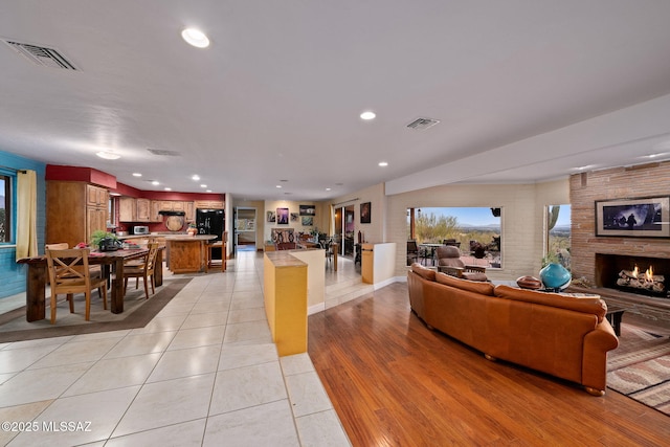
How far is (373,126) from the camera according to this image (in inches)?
117

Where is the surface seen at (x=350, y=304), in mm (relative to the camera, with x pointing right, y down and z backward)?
(300, 1595, -4969)

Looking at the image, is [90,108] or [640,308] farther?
[640,308]

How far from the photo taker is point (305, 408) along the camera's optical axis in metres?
1.92

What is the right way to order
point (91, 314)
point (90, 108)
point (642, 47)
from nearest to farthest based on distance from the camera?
point (642, 47), point (90, 108), point (91, 314)

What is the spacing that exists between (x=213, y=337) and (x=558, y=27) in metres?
3.84

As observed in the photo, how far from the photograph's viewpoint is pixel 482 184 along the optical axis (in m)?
6.70

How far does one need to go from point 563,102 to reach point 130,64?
369 centimetres

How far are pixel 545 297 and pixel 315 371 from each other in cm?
249

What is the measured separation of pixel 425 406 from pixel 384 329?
1610 millimetres

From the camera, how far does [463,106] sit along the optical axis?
246 cm

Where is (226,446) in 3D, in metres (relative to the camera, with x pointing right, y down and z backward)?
(-0.63, 1.29, -1.45)

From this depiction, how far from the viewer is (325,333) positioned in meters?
3.60

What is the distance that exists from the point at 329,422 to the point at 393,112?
277 centimetres

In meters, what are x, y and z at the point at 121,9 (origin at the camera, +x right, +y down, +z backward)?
(-1.14, -1.14, -1.34)

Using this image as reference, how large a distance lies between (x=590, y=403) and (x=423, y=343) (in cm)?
155

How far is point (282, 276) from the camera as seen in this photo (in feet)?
8.66

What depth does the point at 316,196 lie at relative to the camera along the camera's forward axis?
10.4m

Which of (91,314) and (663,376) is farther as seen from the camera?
(91,314)

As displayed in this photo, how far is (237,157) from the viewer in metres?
4.43

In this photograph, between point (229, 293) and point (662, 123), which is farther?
point (229, 293)

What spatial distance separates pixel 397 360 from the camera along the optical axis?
2875mm

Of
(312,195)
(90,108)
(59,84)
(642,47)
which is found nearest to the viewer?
(642,47)
